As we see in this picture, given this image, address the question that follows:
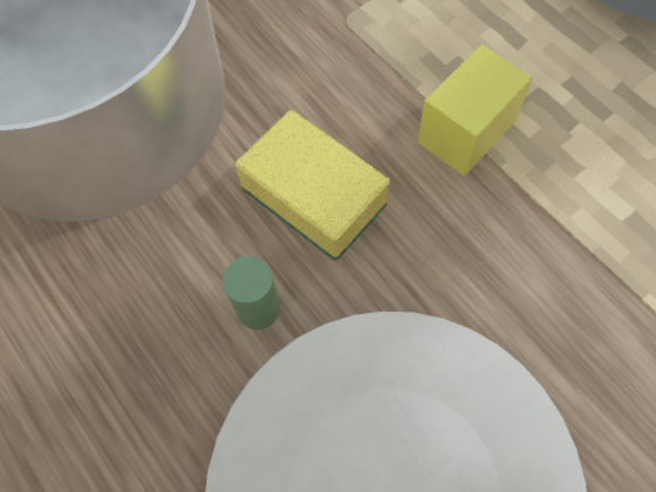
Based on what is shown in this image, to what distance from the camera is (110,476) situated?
405 mm

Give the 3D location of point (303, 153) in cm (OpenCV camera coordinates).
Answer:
(-1.5, -6.0, 44.5)

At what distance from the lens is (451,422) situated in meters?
0.407

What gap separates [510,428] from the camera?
39.9cm

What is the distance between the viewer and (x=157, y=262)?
1.499ft

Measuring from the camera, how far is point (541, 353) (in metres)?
0.426

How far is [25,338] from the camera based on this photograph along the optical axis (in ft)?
1.439

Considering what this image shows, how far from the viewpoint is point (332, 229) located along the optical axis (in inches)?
16.66

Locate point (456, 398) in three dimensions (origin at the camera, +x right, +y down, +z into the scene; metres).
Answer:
(0.076, 0.090, 0.410)

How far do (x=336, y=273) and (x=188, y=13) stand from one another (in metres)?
0.181

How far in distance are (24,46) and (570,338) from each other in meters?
0.441

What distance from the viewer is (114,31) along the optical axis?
528 mm

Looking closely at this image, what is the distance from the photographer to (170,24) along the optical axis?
20.87 inches

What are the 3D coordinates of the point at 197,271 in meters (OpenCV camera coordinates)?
(-0.084, 0.016, 0.454)
